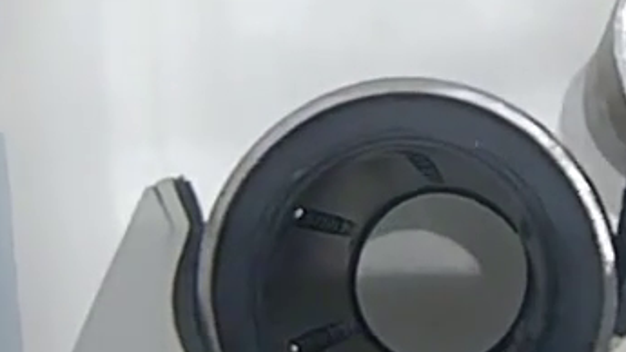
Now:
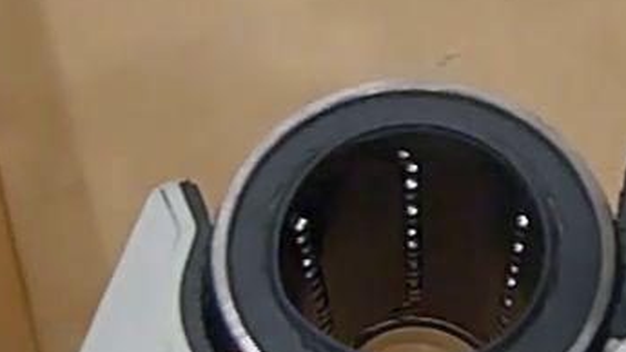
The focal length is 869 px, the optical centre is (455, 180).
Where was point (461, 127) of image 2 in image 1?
moved
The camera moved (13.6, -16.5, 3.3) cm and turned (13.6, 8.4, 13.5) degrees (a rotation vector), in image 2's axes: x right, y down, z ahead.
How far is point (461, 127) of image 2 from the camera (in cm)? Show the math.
In image 1: it moved, so can't triangulate
Depth ≈ 11.4 cm
